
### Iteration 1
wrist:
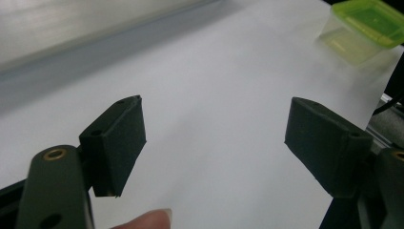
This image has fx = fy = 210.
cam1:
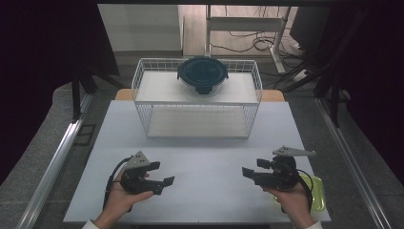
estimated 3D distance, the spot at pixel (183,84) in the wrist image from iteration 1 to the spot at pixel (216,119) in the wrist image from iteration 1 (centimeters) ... 5.9

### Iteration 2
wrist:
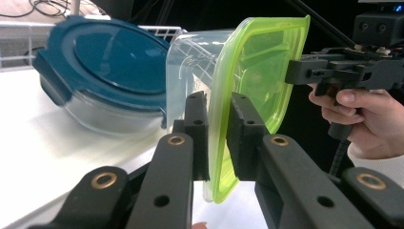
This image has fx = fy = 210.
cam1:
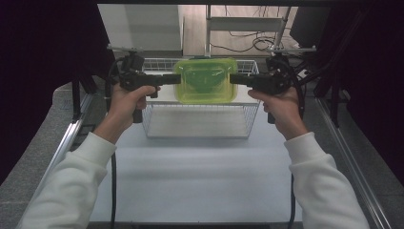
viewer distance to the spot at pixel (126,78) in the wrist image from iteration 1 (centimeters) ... 23.0
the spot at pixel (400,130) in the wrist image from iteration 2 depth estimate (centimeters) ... 24.1
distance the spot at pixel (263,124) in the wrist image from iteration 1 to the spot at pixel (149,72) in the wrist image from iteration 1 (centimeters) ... 14.6
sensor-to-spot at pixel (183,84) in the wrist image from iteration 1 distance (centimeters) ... 24.5
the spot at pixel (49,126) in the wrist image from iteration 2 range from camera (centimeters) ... 19.6
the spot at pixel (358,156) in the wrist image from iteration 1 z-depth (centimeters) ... 7.3
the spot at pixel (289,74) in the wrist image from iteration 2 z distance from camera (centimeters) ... 20.0
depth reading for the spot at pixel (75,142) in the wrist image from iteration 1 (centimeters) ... 18.0
